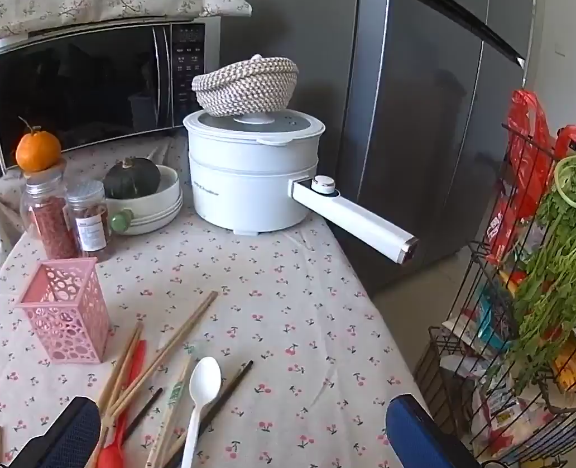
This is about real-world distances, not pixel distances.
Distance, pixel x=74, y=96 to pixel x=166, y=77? approximately 19cm
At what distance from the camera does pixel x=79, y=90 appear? approximately 54cm
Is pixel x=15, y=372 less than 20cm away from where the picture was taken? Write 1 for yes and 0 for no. 0
